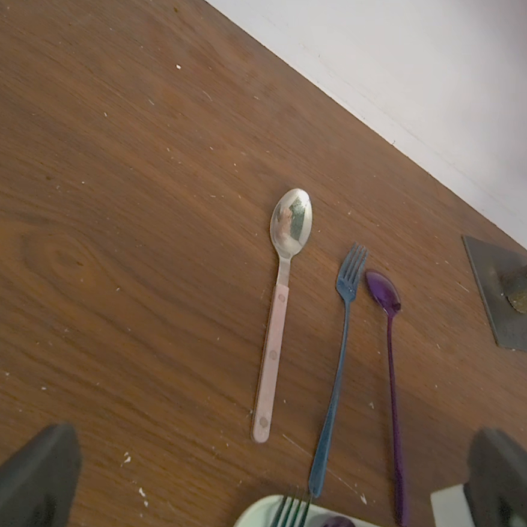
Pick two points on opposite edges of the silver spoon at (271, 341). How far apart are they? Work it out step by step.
True span ≈ 20.9 cm
Edges: (255, 440), (297, 188)
Span in pixels = sqrt((297 - 255)^2 + (440 - 188)^2) = 255 px
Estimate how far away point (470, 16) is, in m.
0.484
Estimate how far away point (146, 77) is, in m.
0.432
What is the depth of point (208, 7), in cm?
55.7
